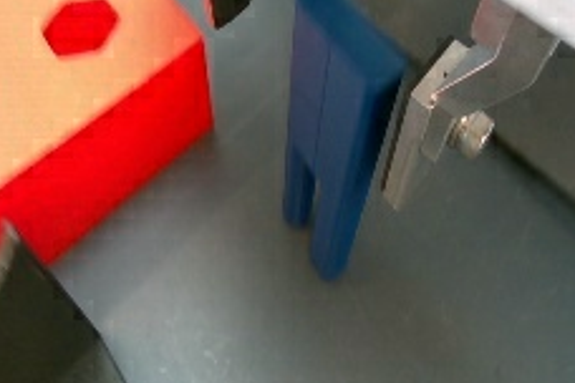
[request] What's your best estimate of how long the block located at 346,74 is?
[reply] 10.0 centimeters or so.
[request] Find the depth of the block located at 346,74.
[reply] Approximately 11.3 centimeters.
